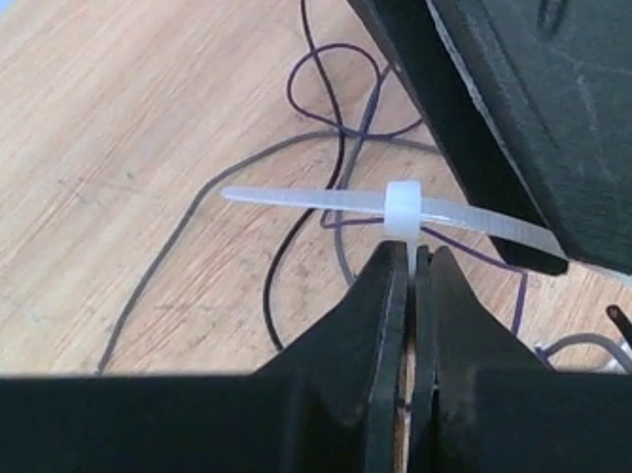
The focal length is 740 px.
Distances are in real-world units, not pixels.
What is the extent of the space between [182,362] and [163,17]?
0.261m

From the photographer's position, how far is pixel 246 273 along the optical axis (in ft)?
1.106

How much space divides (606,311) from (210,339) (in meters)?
0.163

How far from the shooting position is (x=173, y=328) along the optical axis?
1.110 feet

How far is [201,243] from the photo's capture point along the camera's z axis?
0.361 m

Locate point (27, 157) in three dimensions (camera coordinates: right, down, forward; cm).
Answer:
(-17.1, -4.8, 46.4)

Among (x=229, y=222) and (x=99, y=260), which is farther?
(x=99, y=260)

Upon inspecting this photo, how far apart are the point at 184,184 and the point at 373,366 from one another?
0.316 metres

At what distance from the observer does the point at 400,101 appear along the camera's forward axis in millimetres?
355

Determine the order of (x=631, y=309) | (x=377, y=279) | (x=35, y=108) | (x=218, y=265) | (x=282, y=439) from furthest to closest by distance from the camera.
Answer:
1. (x=35, y=108)
2. (x=218, y=265)
3. (x=631, y=309)
4. (x=377, y=279)
5. (x=282, y=439)

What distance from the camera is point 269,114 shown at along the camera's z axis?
1.283 ft

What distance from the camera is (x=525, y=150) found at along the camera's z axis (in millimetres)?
103

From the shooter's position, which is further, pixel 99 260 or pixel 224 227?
pixel 99 260

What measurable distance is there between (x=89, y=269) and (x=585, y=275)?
24.0 cm

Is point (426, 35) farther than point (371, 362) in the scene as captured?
Yes

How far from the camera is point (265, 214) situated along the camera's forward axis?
1.158ft

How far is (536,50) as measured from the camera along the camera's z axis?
0.100 metres

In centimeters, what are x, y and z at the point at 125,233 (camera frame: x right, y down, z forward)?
(-9.4, -0.2, 38.7)

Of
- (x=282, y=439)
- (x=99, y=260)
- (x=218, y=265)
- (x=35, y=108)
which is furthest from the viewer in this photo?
(x=35, y=108)

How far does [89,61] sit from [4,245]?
141 mm

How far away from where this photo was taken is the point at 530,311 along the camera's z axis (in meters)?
0.266

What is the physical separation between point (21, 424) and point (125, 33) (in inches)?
19.67

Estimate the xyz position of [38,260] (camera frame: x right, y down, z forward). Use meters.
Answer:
(-0.142, 0.011, 0.405)
